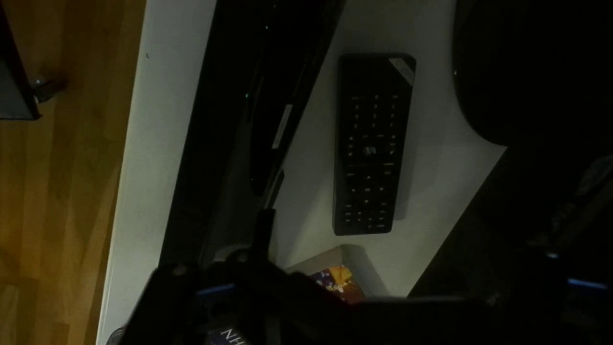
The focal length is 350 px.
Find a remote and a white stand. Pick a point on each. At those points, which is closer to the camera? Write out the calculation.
Remote: pixel (371, 143), depth ≈ 27.9 cm
White stand: pixel (158, 71), depth ≈ 25.3 cm
Compare the depths: 25.3 < 27.9
Closer: white stand
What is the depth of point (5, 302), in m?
1.177
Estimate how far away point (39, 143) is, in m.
0.910
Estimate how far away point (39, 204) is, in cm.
100.1
